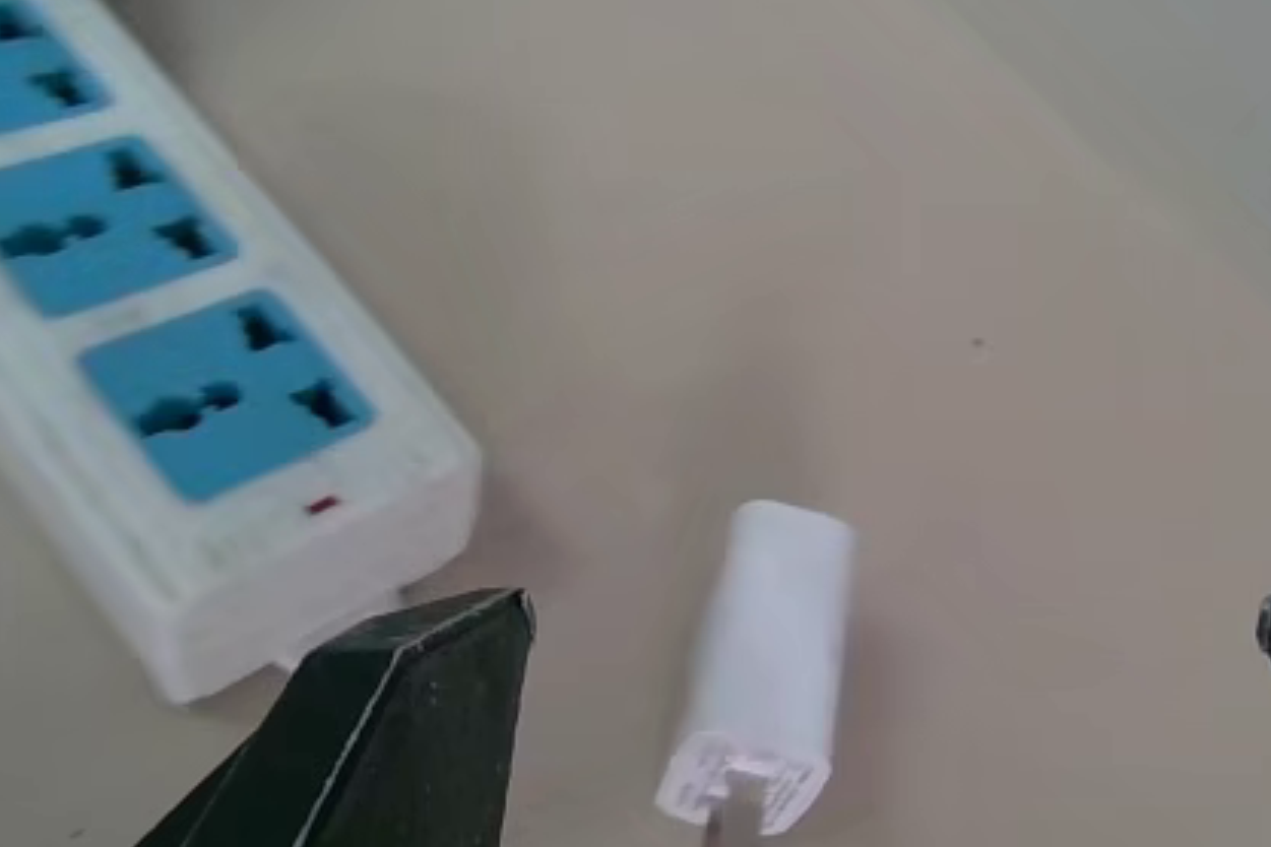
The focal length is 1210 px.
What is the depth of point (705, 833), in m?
0.21
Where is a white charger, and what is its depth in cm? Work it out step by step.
Position in the image: (760, 653)
Edges: (689, 680), (836, 718)
Apparent size = sqrt((836 - 689)^2 + (718 - 680)^2) = 152 px
Physical size ≈ 2.5 cm
Depth = focal length * physical size / apparent size = 1210 * 2.5 / 152 = 19.9 cm
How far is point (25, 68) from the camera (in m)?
0.21
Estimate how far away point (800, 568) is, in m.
0.21
